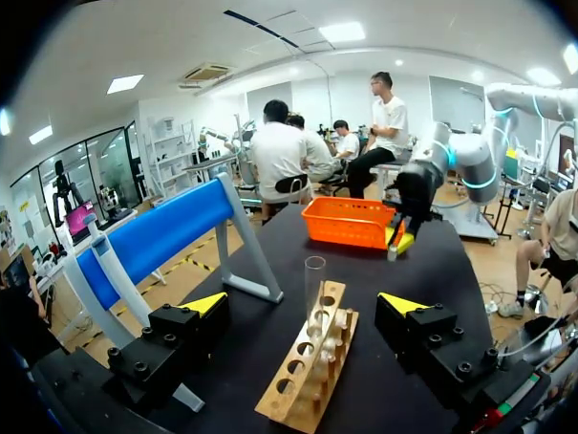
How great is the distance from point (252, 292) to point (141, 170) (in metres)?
5.659

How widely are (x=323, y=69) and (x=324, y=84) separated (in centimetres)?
75.9

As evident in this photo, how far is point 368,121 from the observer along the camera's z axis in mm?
4415

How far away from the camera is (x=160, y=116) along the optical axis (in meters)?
3.615

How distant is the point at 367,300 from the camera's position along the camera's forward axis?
0.373 m

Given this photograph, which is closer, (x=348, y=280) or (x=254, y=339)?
(x=254, y=339)

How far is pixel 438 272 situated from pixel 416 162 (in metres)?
0.277

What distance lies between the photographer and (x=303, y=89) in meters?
4.797

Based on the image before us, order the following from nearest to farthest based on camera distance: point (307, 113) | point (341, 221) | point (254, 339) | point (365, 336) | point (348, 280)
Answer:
point (365, 336), point (254, 339), point (348, 280), point (341, 221), point (307, 113)

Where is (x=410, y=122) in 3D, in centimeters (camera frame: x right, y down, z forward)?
(294.6, -235.8, 396.0)

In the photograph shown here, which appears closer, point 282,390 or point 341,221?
point 282,390

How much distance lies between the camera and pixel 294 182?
1.617m

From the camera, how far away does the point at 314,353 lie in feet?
0.694

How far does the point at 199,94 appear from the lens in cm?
424.6

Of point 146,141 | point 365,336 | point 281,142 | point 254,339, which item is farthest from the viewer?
point 146,141

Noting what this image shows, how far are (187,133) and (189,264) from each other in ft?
12.778

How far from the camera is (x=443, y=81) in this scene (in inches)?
120.37

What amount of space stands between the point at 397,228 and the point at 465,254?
1.083 feet

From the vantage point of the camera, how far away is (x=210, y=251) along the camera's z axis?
81.05 inches

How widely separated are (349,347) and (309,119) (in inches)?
222.75

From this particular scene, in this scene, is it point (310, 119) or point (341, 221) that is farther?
point (310, 119)

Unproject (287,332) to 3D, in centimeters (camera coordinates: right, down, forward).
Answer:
(-0.6, 21.4, 33.5)

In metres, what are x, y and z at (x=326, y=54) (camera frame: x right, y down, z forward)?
(0.627, -2.993, 2.807)
